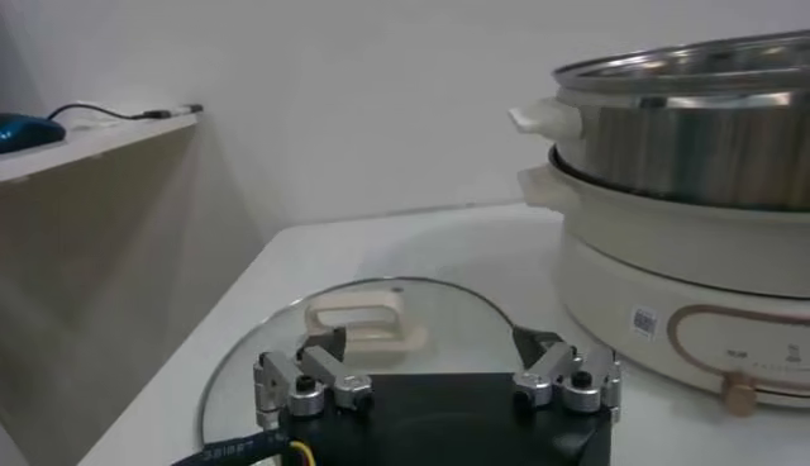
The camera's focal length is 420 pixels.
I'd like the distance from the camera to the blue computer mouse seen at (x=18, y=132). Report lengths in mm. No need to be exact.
approximately 446 mm
